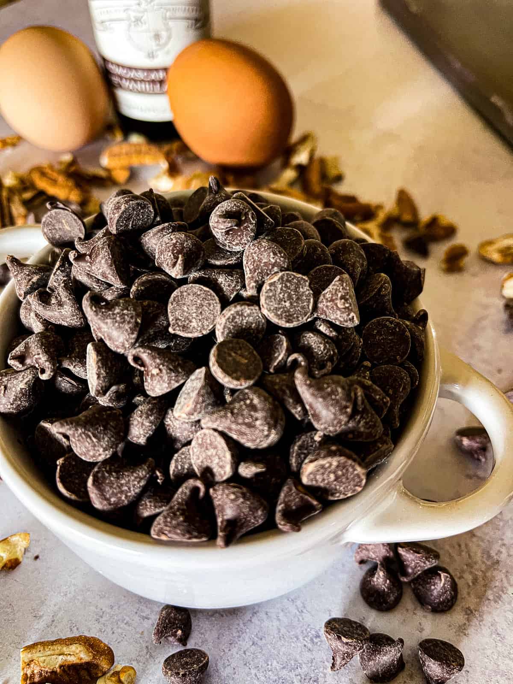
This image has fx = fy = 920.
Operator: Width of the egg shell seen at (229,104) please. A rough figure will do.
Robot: 4 centimeters wide.
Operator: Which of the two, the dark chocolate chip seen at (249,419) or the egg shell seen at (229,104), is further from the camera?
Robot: I'd go with the egg shell.
